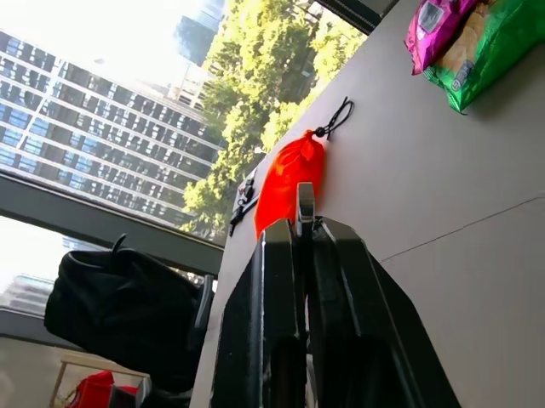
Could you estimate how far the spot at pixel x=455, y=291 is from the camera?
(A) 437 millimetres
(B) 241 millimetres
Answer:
B
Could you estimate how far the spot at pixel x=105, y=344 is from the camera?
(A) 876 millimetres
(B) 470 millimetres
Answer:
A
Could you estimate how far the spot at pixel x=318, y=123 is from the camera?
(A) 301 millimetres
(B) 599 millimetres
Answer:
B
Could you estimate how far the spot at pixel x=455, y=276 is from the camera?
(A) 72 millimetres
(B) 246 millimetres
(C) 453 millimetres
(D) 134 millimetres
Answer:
B
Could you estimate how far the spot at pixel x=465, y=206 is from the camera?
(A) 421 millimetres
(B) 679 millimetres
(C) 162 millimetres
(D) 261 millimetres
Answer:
D
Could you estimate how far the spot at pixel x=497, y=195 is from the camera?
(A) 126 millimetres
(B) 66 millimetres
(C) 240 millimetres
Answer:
C
